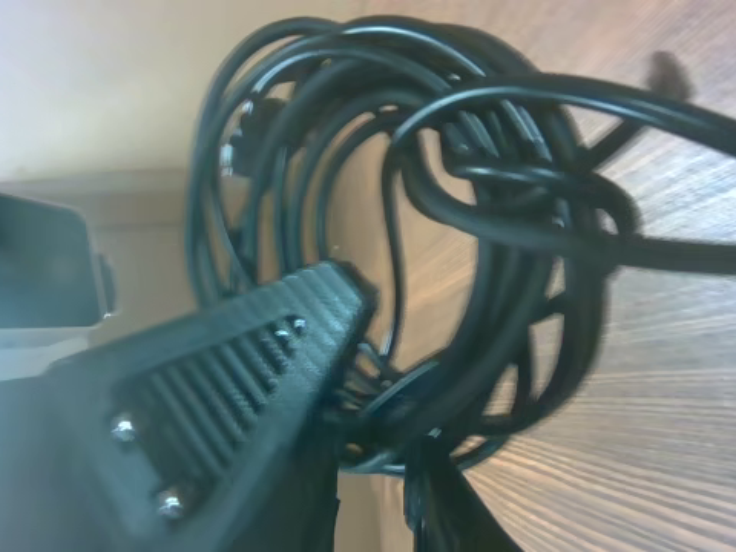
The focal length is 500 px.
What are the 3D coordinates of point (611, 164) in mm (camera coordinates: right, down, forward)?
(117, -53, 236)

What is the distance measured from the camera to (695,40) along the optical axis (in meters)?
0.186

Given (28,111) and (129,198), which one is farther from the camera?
(129,198)

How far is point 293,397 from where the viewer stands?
10.9 cm

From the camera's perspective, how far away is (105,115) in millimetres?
760

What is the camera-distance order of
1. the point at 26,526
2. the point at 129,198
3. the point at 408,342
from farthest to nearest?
the point at 129,198 → the point at 408,342 → the point at 26,526

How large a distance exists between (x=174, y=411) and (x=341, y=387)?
1.51 inches

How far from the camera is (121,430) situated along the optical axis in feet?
0.369

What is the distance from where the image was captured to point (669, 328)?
21.3 cm

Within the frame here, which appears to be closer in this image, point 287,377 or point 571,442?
point 287,377

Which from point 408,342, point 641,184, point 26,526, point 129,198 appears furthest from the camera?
point 129,198

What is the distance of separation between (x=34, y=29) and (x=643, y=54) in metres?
0.669

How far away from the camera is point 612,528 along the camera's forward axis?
26.3 centimetres

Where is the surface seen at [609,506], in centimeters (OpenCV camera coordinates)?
(13.0, 12.4, 26.4)

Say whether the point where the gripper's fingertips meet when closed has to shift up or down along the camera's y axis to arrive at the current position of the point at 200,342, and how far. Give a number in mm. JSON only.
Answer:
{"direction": "up", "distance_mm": 19}

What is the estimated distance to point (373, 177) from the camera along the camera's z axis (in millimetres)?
677

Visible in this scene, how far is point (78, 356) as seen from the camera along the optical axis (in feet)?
0.390

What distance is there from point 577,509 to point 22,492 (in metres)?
0.287

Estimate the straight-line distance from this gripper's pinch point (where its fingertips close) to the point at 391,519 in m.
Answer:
0.762

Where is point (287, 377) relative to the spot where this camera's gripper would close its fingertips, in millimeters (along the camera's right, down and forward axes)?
(-19, -12, 16)

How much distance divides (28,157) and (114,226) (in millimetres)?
172

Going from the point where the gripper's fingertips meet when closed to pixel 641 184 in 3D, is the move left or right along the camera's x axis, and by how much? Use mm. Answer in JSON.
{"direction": "right", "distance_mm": 121}

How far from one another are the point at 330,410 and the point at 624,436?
197 millimetres

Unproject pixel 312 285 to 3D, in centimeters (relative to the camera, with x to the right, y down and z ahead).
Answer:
(-1.3, 0.2, 11.5)

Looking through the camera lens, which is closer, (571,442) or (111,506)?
(111,506)

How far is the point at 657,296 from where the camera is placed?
21.7cm

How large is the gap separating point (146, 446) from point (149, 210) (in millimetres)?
914
